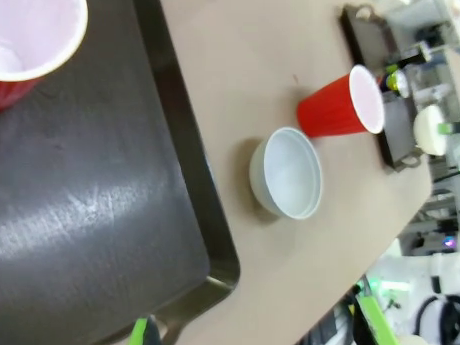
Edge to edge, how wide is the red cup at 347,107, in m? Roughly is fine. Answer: roughly 0.08 meters
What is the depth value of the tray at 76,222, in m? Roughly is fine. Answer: roughly 0.30 meters
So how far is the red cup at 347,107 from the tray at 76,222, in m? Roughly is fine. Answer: roughly 0.35 meters
